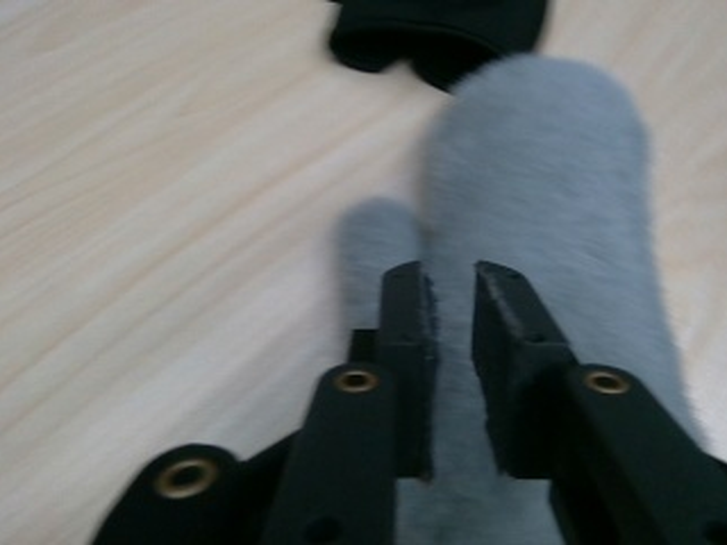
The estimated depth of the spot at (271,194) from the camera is 18 cm.
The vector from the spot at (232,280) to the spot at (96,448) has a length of 6 cm.
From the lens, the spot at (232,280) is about 17 cm away.
